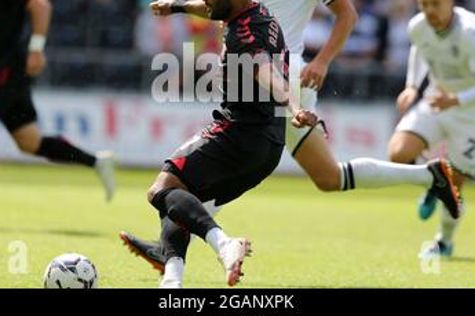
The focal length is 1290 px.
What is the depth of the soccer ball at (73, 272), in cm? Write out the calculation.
Edges: (43, 274), (98, 274)
True span ~ 31.9 cm
Span in the image = 98 - 43 = 55 px
Distance from the camera = focal length * true span / span in the image = 1290 * 31.9 / 55 = 748.2 cm
